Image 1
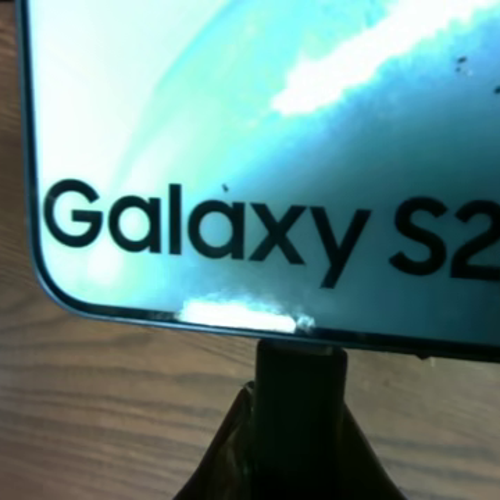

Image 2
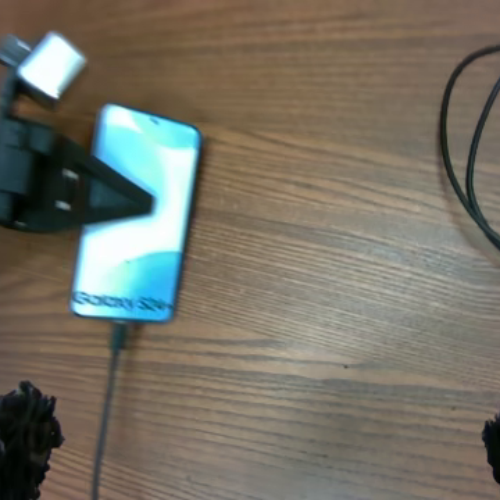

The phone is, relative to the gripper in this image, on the left.
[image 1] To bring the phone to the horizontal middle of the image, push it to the left.
